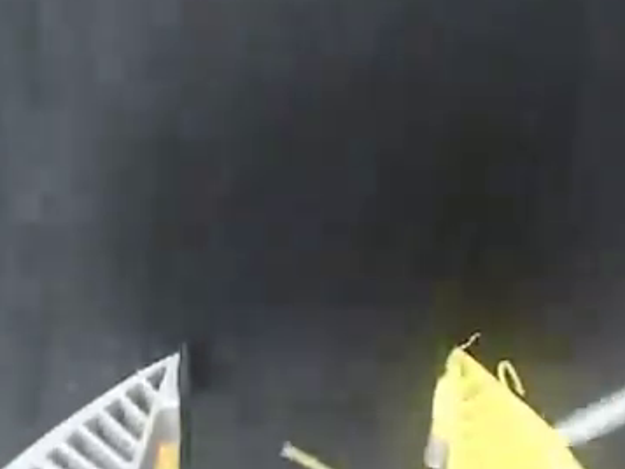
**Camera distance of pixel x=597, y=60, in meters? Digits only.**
0.111

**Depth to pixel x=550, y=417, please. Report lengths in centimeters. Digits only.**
13.7

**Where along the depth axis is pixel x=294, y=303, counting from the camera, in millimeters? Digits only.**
122

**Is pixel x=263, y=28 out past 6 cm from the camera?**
Yes

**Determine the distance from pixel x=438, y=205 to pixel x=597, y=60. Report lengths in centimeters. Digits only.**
2.8

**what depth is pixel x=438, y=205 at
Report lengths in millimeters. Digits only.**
117

